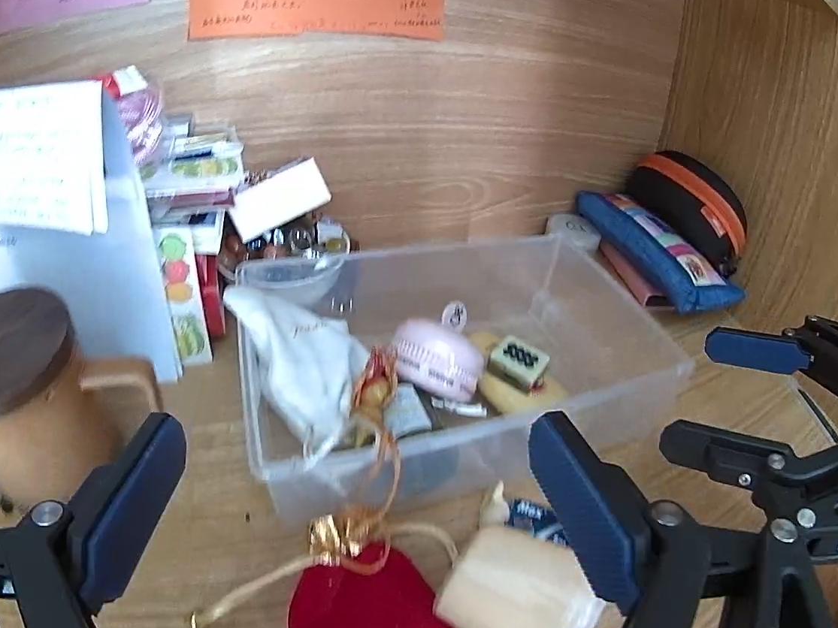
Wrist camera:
Question: How long is the pink round case in actual size, in centimetres?
Answer: 5.8

Question: dist the red pouch at 358,617 to the cream packet at 516,594, in centimetres?
Answer: 7.5

Question: distance between the white cloth pouch at 298,361 and the wooden lidded mug at 13,399, in centimetres?
Answer: 14.3

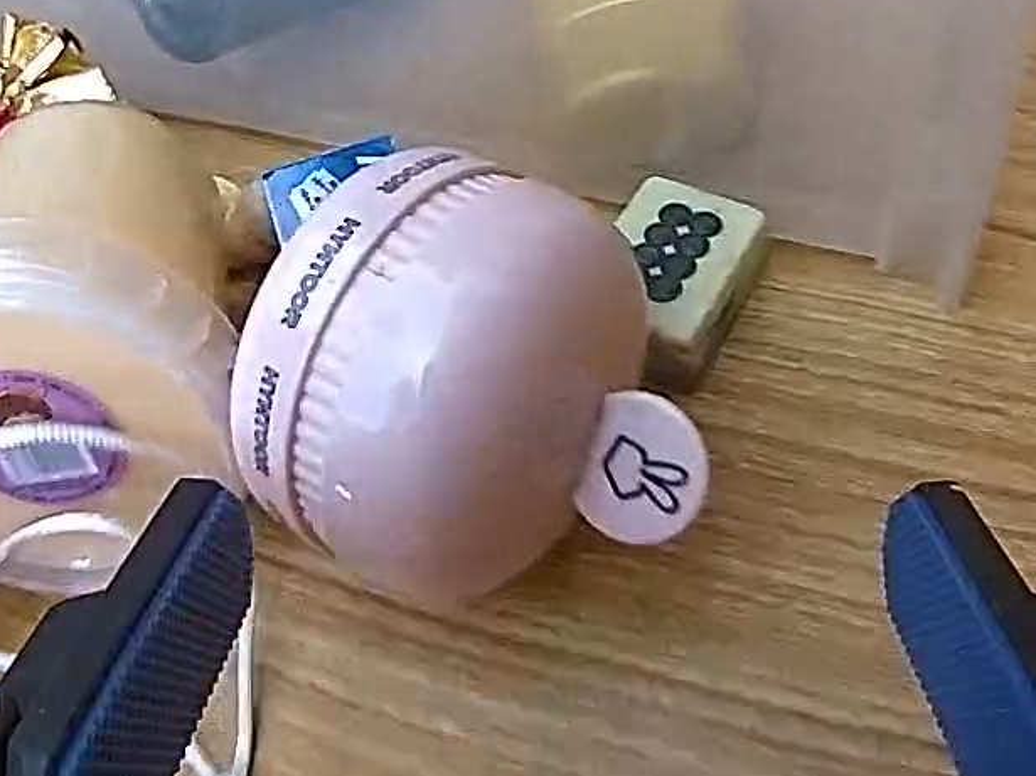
Question: dist the pink timer at 445,382 to the cream jar at 39,364, in centimetres?
Answer: 6.1

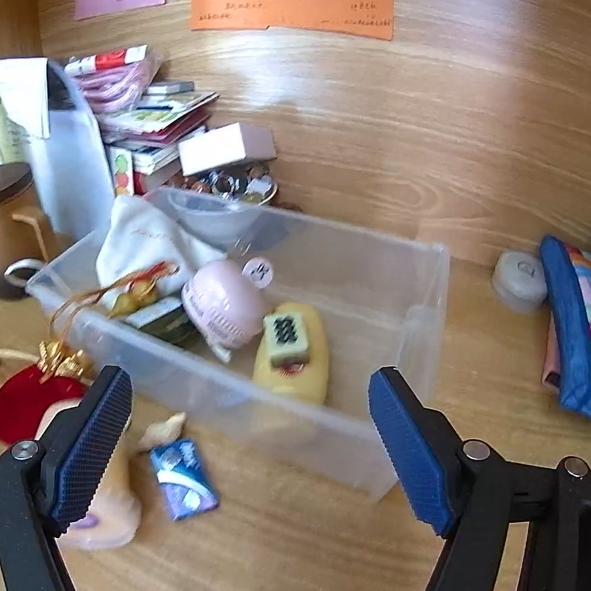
Question: dist the yellow tube at 297,366 to the blue packet at 183,476, in centimetres?
Answer: 9.7

